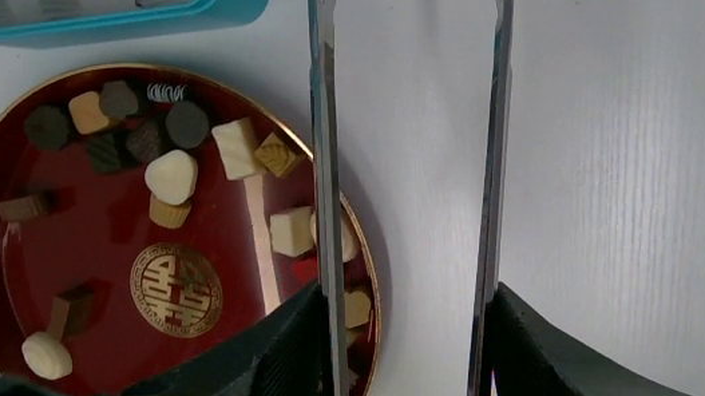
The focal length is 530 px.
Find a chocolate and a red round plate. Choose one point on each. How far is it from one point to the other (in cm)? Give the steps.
Chocolate: pixel (50, 131), depth ≈ 32.6 cm
Red round plate: pixel (98, 230), depth ≈ 35.8 cm
Gap across the image ≈ 6.4 cm
Depth gap = 35.8 − 32.6 = 3.2 cm
Distance = √(gap across the image² + depth gap²) = √(6.4² + 3.2²) = 7.2 cm
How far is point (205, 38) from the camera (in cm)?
31.9
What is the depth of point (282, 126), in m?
0.295
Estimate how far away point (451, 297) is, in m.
0.334
